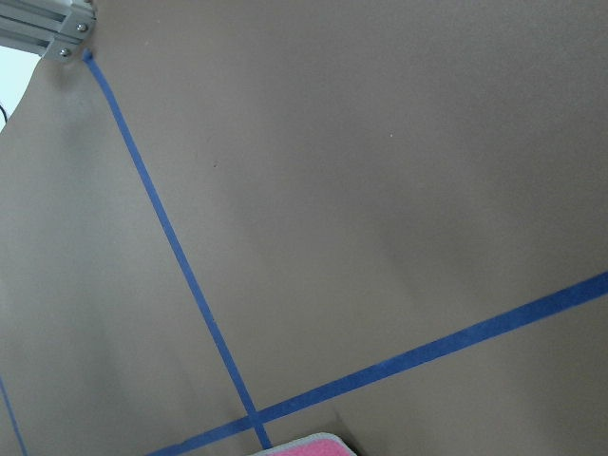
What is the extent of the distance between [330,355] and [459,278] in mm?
105

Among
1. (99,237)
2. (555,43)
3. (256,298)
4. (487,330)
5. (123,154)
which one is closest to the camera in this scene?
(555,43)

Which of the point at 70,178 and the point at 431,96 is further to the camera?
the point at 70,178

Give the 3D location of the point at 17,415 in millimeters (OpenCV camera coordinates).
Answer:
(-362, 239, 551)

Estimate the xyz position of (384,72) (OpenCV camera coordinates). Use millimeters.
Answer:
(48, -93, 264)

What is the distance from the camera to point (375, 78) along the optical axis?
10.52 inches

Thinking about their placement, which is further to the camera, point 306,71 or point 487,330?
point 306,71

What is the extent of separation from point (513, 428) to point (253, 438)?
0.195 metres

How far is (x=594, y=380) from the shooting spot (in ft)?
0.727

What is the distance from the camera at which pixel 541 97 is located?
22.3 centimetres

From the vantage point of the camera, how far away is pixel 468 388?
0.835ft

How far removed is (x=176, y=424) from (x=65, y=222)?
23.4 centimetres

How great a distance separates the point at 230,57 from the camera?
1.060ft

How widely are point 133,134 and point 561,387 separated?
366 mm

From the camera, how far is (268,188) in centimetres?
31.6

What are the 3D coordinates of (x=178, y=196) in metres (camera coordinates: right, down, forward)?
(-0.105, -0.025, 0.365)

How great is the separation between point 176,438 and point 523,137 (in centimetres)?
37.0

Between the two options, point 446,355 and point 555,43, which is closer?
point 555,43

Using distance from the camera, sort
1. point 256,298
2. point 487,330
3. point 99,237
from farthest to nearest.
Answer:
point 99,237
point 256,298
point 487,330

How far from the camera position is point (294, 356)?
31.8cm

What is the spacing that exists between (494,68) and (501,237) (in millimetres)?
90

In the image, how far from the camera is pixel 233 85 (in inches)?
12.78

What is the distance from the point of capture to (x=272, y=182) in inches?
12.37
